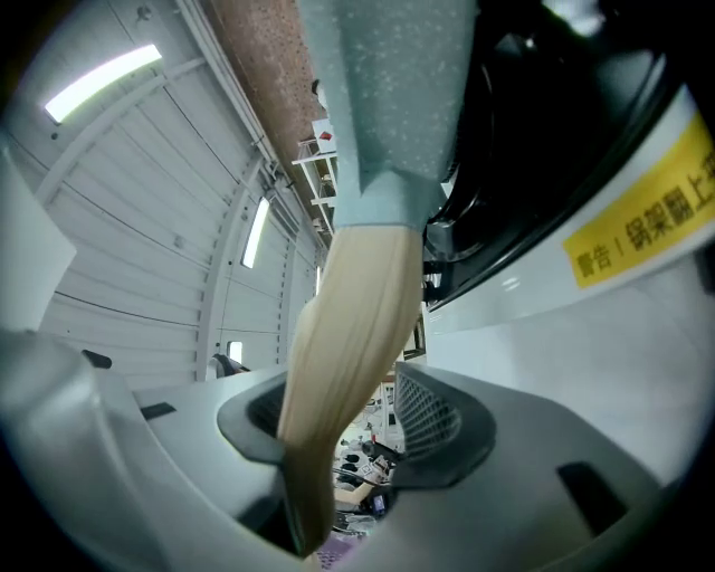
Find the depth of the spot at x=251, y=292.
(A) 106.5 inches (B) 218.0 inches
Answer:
A
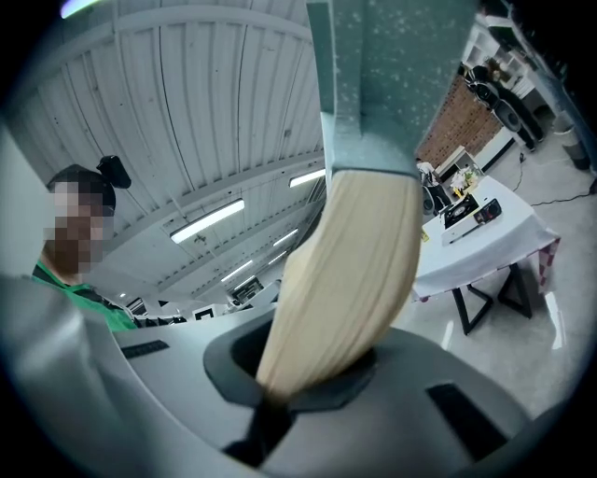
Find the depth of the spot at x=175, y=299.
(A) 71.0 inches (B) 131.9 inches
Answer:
B
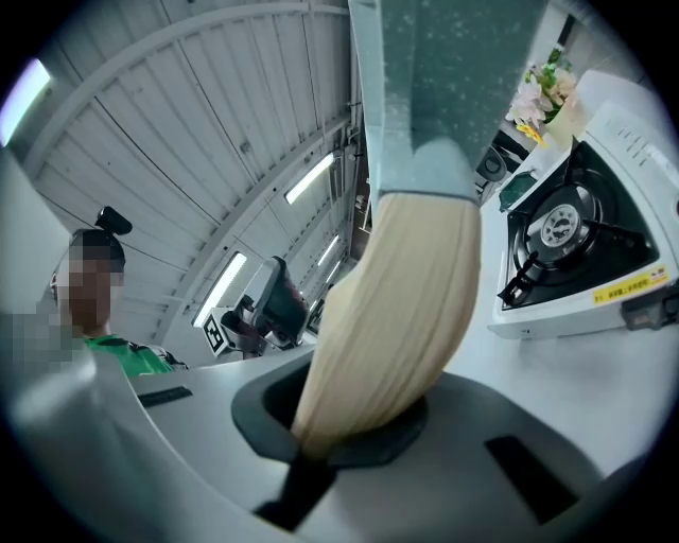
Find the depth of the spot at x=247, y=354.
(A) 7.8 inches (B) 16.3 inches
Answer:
A
